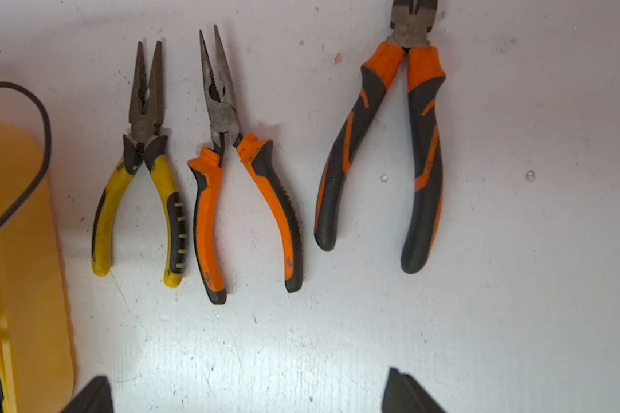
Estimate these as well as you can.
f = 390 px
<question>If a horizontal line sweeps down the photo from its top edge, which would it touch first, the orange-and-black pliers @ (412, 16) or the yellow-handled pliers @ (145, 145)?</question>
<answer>the orange-and-black pliers</answer>
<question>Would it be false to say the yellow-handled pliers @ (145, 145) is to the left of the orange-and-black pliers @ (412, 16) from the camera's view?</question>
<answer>no</answer>
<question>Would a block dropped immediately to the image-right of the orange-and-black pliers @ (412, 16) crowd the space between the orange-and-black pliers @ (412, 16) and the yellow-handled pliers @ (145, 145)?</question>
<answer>no</answer>
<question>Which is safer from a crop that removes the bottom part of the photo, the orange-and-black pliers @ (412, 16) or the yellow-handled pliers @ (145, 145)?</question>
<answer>the orange-and-black pliers</answer>
